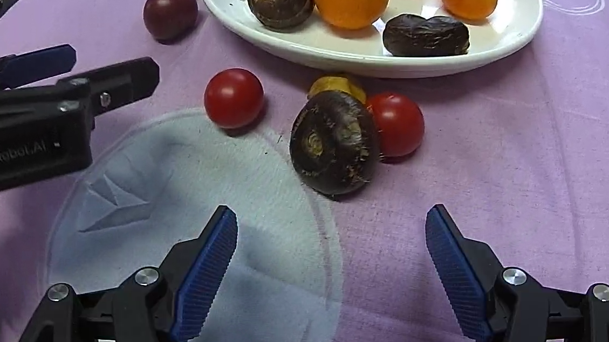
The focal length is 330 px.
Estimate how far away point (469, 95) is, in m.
0.178
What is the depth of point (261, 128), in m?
0.167
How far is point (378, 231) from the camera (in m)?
0.133
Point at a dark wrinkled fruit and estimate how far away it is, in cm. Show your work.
Location: (335, 135)
Endpoints: (334, 90), (334, 195)
Span in pixels = 195 − 90 = 105 px
Physical span ≈ 4.3 cm
Depth = focal length × physical span ÷ span in pixels = 330 × 4.3 ÷ 105 = 13.5 cm
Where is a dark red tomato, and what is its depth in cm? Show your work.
Location: (233, 95)
Endpoints: (234, 68), (234, 129)
Span in pixels = 129 − 68 = 61 px
Physical span ≈ 3.0 cm
Depth = focal length × physical span ÷ span in pixels = 330 × 3.0 ÷ 61 = 16.2 cm
